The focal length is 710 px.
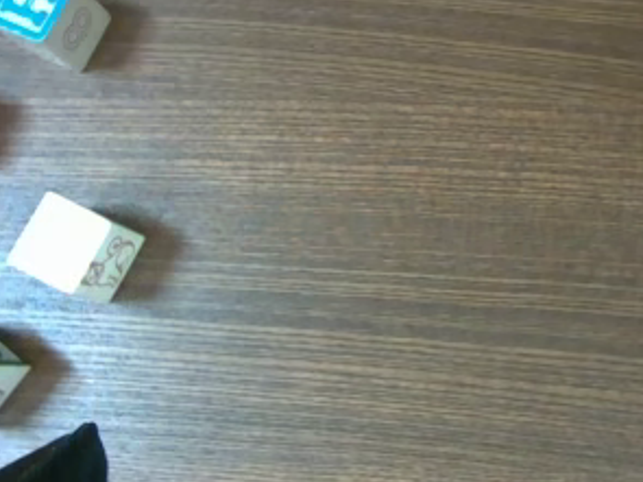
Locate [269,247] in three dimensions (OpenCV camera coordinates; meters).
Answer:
(-0.020, 0.002, 0.298)

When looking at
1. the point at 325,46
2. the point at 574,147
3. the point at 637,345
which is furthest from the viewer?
the point at 325,46

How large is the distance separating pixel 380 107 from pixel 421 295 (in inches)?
3.24

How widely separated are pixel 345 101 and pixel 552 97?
8.9 cm

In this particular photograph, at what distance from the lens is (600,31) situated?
0.287 m

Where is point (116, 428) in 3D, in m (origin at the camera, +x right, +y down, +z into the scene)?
(-0.077, 0.073, 0.296)

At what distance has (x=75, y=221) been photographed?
28.3 centimetres

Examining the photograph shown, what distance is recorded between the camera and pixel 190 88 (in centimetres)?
32.0

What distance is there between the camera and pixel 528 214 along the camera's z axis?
27.8cm

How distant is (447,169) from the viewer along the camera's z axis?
289 mm

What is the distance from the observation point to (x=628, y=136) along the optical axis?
0.276 metres

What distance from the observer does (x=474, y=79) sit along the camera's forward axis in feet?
0.967

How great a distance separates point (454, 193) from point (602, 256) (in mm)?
65

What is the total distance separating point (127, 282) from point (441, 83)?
0.154 meters

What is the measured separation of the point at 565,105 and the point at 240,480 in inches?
7.79

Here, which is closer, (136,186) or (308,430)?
(308,430)

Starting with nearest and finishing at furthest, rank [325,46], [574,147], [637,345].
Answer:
[637,345]
[574,147]
[325,46]

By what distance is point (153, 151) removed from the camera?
0.317m

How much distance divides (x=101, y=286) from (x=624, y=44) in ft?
0.773

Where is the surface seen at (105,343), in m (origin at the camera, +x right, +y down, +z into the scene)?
(-0.084, 0.041, 0.304)

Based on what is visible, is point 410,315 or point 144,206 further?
point 144,206

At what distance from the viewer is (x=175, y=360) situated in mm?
296

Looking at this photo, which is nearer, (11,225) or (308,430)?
(308,430)
